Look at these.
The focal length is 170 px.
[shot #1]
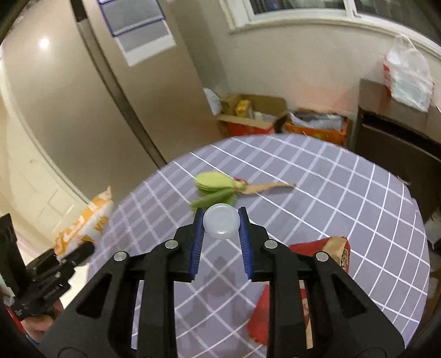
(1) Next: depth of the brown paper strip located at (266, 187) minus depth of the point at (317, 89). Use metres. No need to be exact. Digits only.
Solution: -0.59
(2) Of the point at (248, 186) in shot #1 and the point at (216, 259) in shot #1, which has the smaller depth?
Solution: point at (216, 259) in shot #1
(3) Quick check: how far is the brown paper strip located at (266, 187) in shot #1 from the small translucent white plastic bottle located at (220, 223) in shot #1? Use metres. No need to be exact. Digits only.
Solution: 0.15
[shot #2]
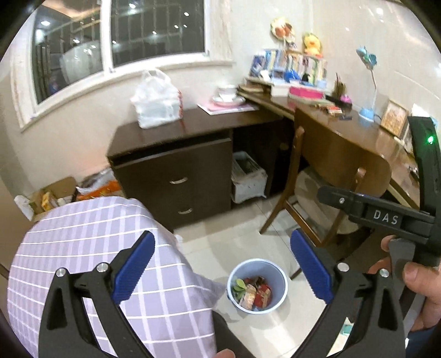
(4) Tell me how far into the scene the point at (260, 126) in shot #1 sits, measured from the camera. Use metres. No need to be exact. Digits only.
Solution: 1.05
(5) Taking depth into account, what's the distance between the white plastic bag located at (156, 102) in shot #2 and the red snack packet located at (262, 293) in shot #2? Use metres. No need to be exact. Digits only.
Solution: 1.07
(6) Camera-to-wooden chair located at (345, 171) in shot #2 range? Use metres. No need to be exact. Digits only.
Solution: 0.42
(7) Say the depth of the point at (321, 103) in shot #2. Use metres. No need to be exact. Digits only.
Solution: 0.76
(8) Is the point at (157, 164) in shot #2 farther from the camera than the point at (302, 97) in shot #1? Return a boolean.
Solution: false
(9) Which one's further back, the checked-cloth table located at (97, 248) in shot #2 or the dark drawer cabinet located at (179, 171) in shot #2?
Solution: dark drawer cabinet
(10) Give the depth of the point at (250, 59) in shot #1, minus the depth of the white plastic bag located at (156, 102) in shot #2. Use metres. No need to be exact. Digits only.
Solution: 0.27
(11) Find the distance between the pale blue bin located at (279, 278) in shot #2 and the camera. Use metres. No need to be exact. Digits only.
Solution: 0.63
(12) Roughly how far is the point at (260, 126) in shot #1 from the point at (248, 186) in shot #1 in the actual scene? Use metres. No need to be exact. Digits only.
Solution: 0.88
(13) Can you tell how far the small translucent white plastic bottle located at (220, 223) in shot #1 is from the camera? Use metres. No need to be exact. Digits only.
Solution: 0.11
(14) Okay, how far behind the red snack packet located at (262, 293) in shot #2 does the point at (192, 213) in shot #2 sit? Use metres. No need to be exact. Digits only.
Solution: 0.35
